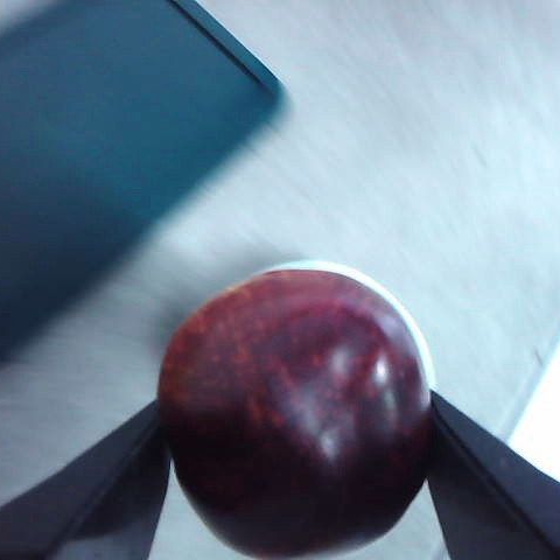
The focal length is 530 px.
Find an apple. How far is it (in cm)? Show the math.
Location: (294, 396)
Edge pixels: (163, 424), (428, 396)
Size in the image = √((428 − 163)² + (424 − 396)²) = 266 px
Real size ≈ 5.5 cm
Depth = focal length × real size / size in the image = 530 × 5.5 / 266 = 11.0 cm
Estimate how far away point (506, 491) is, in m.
0.080
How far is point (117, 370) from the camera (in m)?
0.292
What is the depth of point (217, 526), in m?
0.105
